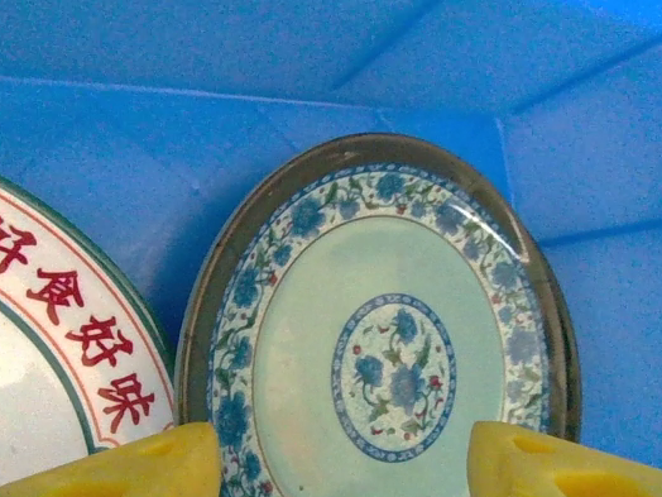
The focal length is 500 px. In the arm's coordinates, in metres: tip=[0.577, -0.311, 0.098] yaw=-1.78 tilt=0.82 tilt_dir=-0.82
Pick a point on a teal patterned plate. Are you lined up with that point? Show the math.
Teal patterned plate: pixel (385, 366)
Spot straight below the gripper: (248, 421)
Gap right in the image ≈ 0.048 m
Gap up in the image ≈ 0.014 m
Image right, in the arm's axes = (cos(yaw), sin(yaw)) = (cos(-1.78), sin(-1.78)) = (-0.208, -0.978)
Image up, in the arm's axes = (-sin(yaw), cos(yaw)) = (0.978, -0.208)
Move = gap right × image right + gap up × image up = 0.048 × (-0.208, -0.978) + 0.014 × (0.978, -0.208) = (0.004, -0.050) m
New position = tip + move = (0.577, -0.311) + (0.004, -0.050) = (0.581, -0.361) m
Distance to move = √(0.004² + (-0.050)²) = 0.050 m
Lined up (within 0.02 m)? 0.050 ≥ 0.02, so no
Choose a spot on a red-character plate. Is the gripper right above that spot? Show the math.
Red-character plate: pixel (6, 366)
Spot straight below the gripper: (248, 421)
Gap right in the image ≈ -0.057 m
Gap up in the image ≈ 0.015 m
Image right, in the arm's axes = (cos(yaw), sin(yaw)) = (cos(-1.78), sin(-1.78)) = (-0.208, -0.978)
Image up, in the arm's axes = (-sin(yaw), cos(yaw)) = (0.978, -0.208)
Move = gap right × image right + gap up × image up = -0.057 × (-0.208, -0.978) + 0.015 × (0.978, -0.208) = (0.027, 0.053) m
New position = tip + move = (0.577, -0.311) + (0.027, 0.053) = (0.604, -0.258) m
Distance to move = √(0.027² + 0.053²) = 0.059 m
Lined up (within 0.02 m)? 0.059 ≥ 0.02, so no
